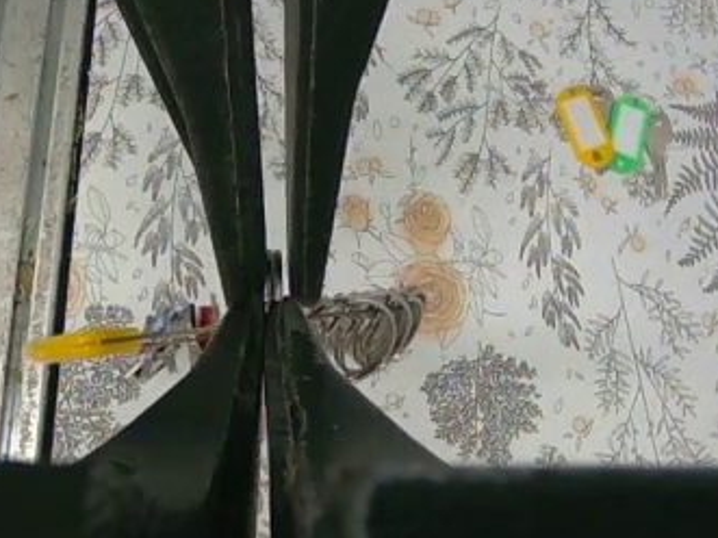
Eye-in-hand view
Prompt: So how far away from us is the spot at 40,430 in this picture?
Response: About 38 centimeters.

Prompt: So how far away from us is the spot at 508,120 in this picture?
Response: About 48 centimeters.

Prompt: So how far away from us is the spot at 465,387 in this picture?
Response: About 44 centimeters.

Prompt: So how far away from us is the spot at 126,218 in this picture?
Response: About 41 centimeters.

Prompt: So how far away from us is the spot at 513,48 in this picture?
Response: About 49 centimeters.

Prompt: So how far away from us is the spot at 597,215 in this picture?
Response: About 48 centimeters.

